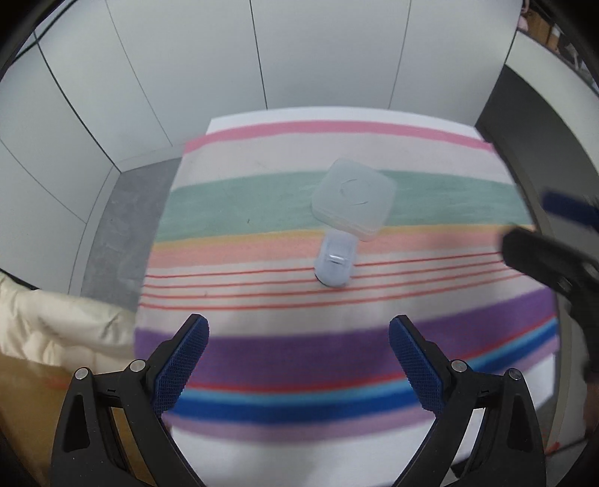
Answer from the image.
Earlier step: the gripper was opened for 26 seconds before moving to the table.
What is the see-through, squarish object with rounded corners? It looks like a small translucent plastic container with a lid.
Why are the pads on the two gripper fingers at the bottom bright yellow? They aren't yellow; the pads on those fingers are dark blue.
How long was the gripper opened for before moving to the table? It was opened for 26 seconds.
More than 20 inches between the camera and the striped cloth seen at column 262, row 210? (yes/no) no
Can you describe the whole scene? A surface with colourful stripes stands in front of pale panels, with two small pale plastic items resting near its middle. Two dark gripper fingers with blue pads reach in from the bottom, and cream fabric is bunched at the left. Another dark mechanical part sticks in from the right.
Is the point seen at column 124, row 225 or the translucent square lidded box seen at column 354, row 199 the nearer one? the translucent square lidded box
